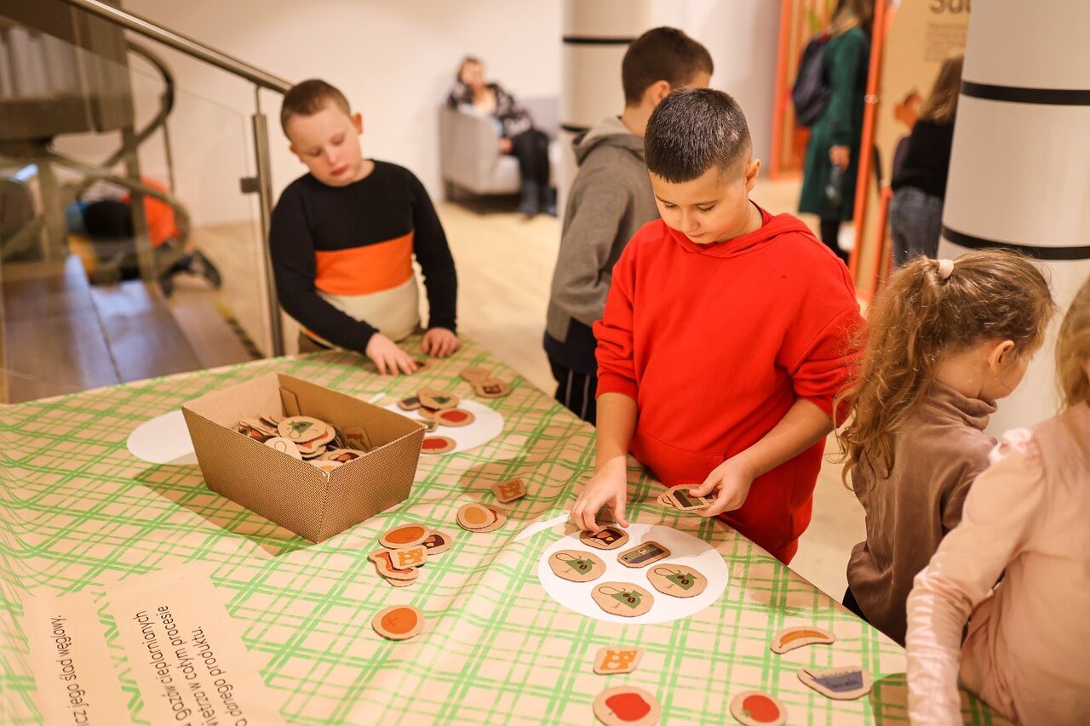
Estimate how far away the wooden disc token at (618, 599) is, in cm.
119.2
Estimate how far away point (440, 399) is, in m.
1.812
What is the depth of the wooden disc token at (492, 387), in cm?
187.3
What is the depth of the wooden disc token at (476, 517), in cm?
140.7
